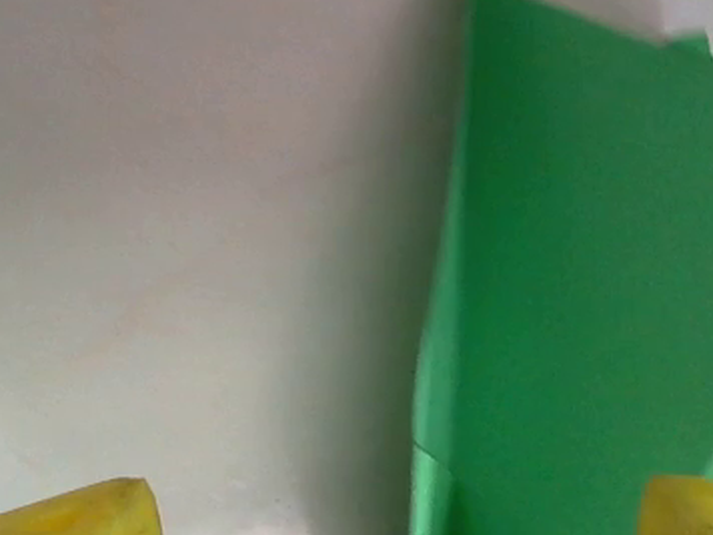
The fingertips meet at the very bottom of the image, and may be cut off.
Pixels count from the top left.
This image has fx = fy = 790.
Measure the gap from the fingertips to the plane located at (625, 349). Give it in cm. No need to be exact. 7 cm
